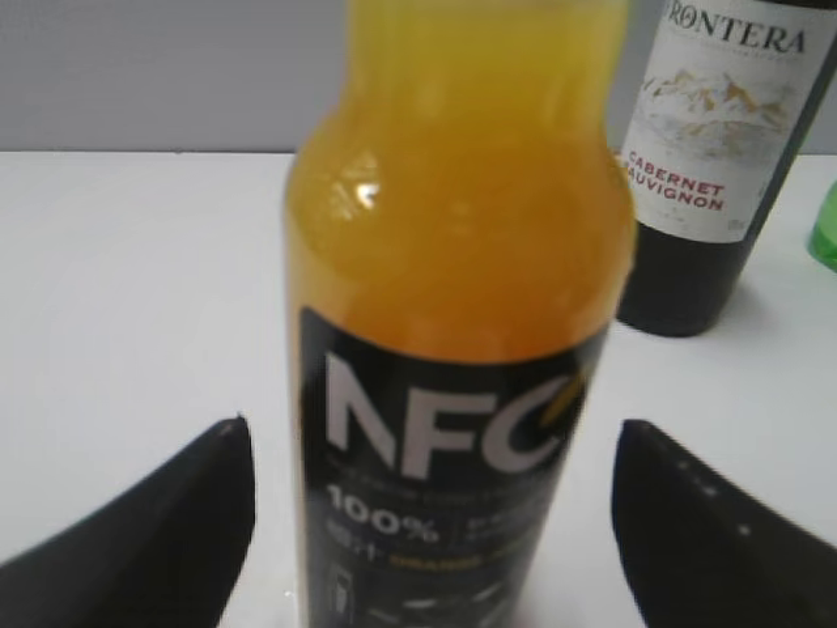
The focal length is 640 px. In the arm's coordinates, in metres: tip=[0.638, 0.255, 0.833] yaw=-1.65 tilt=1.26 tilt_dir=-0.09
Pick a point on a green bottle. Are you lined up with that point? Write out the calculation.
Green bottle: at (818, 249)
Going straight down, the gripper lands at: (434, 469)
Gap right in the image ≈ 0.201 m
Gap up in the image ≈ 0.202 m
Image right, in the arm's axes = (cos(yaw), sin(yaw)) = (cos(-1.65), sin(-1.65)) = (-0.079, -0.997)
Image up, in the arm's axes = (-sin(yaw), cos(yaw)) = (0.997, -0.079)
Move = gap right · image right + gap up · image up = 0.201 · (-0.079, -0.997) + 0.202 · (0.997, -0.079) = (0.186, -0.216) m
Target = tip + move = (0.638, 0.255) + (0.186, -0.216) = (0.824, 0.039) m
Distance to move = √(0.186² + (-0.216)²) = 0.285 m
Lined up (within 0.02 m)? 0.285 ≥ 0.02, so no
